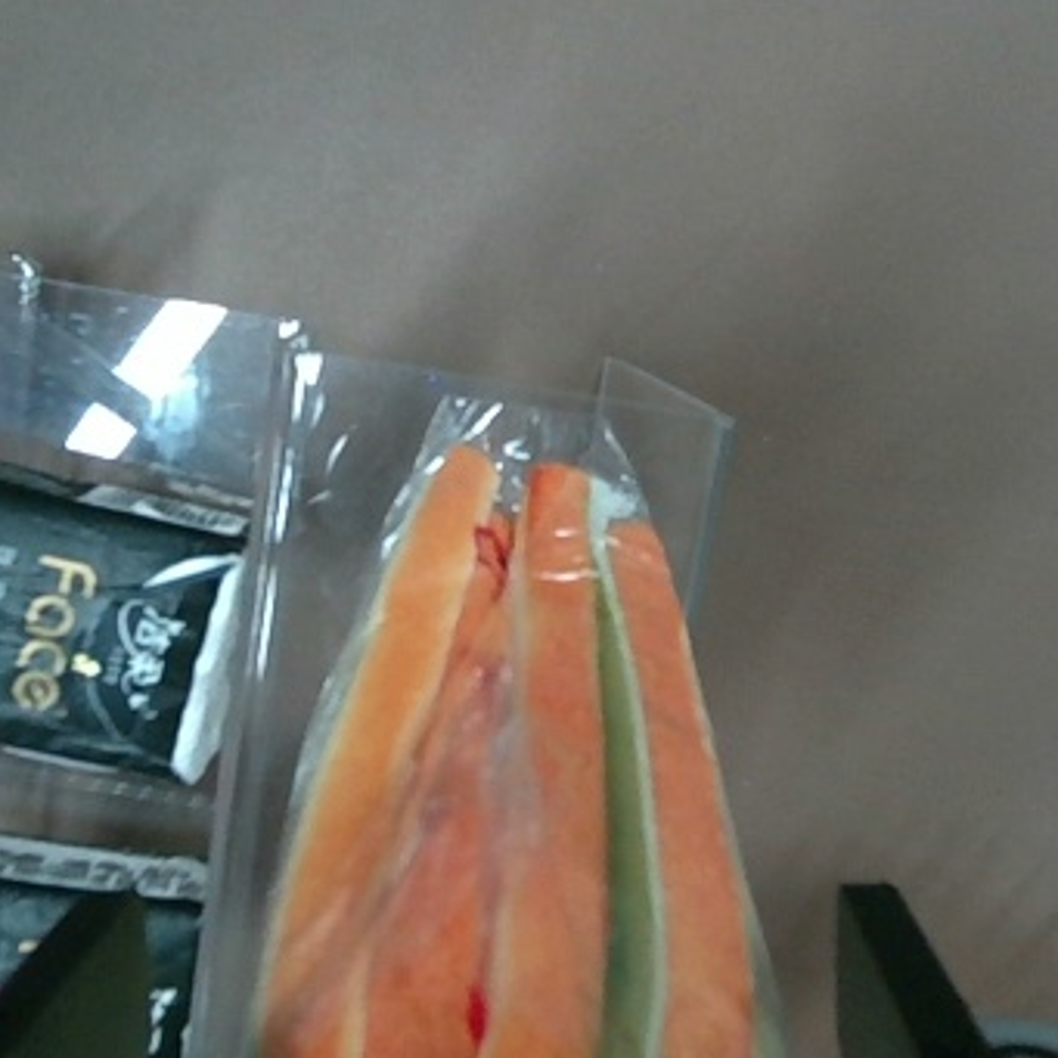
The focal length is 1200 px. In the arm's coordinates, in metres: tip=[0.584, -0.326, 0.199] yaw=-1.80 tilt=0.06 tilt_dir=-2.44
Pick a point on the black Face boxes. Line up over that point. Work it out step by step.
Black Face boxes: at (38, 640)
Spot straight below the gripper: (503, 899)
Gap right in the image ≈ -0.092 m
Gap up in the image ≈ 0.011 m
Image right, in the arm's axes = (cos(yaw), sin(yaw)) = (cos(-1.80), sin(-1.80)) = (-0.227, -0.974)
Image up, in the arm's axes = (-sin(yaw), cos(yaw)) = (0.974, -0.227)
Move = gap right × image right + gap up × image up = -0.092 × (-0.227, -0.974) + 0.011 × (0.974, -0.227) = (0.032, 0.087) m
New position = tip + move = (0.584, -0.326) + (0.032, 0.087) = (0.616, -0.239) m
Distance to move = √(0.032² + 0.087²) = 0.093 m
Lined up already (within 0.02 m)? 0.093 ≥ 0.02, so no
